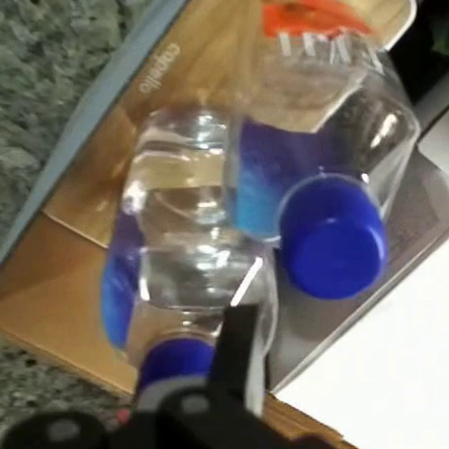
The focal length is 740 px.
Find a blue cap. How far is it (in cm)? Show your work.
Pixel: (330, 220)
Opposite edges: (327, 175), (339, 299)
Size in the image = sqrt((339 - 327)**2 + (299 - 175)**2) = 125 px
Actual size ~ 3.5 cm
Depth = focal length * actual size / size in the image = 740 * 3.5 / 125 = 20.7 cm
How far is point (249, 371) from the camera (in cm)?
13.0
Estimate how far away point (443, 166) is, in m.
0.398
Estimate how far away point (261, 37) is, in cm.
27.2
